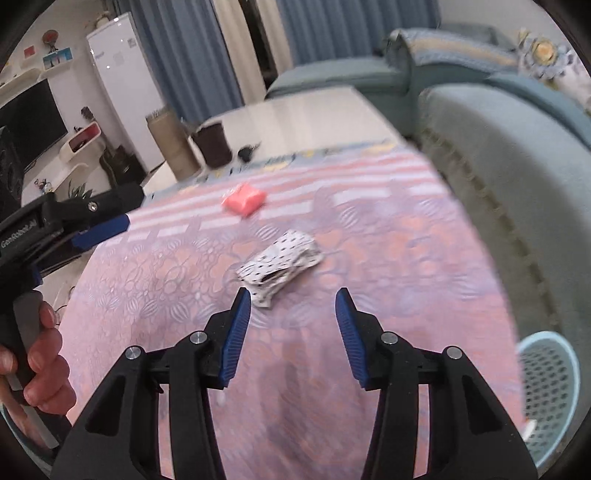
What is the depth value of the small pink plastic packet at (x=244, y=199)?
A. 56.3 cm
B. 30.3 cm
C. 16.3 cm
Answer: B
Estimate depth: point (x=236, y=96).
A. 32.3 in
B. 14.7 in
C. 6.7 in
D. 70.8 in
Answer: D
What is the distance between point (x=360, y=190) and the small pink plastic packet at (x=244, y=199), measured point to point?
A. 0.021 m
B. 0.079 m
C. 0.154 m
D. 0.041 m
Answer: C
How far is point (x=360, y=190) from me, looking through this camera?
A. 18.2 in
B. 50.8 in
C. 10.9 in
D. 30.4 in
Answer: C
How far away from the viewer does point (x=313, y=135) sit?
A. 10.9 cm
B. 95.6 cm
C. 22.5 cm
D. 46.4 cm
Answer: D
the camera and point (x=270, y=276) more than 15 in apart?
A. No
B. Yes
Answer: A
